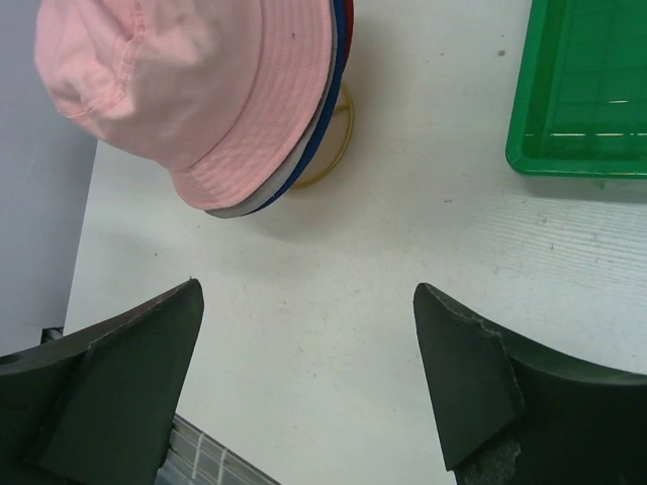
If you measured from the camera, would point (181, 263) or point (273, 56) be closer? Point (273, 56)
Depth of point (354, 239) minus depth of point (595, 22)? Around 11.1 cm
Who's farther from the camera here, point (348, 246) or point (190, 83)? Point (348, 246)
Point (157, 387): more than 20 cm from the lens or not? No
